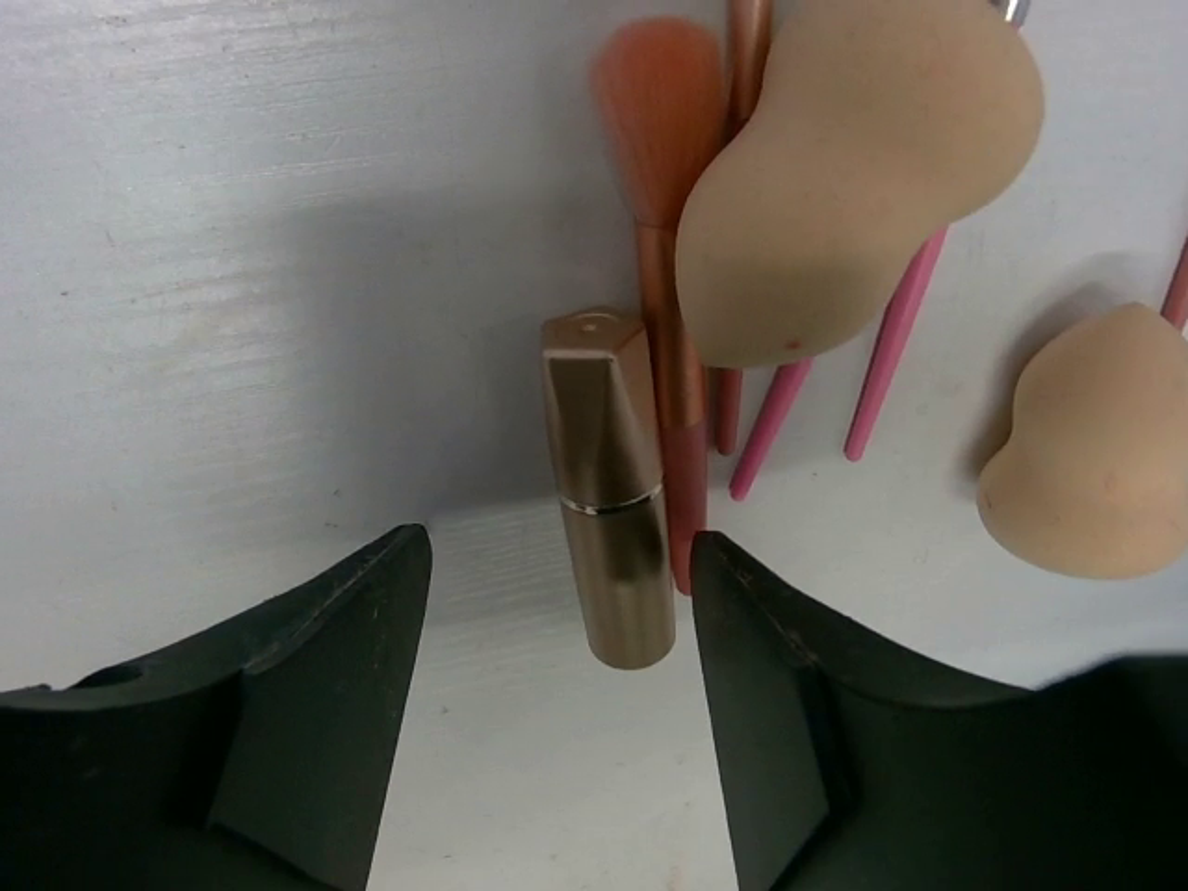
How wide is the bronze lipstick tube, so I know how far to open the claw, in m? 0.019
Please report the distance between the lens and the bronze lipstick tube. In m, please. 0.120
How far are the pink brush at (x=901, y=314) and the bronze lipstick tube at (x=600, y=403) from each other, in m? 0.065
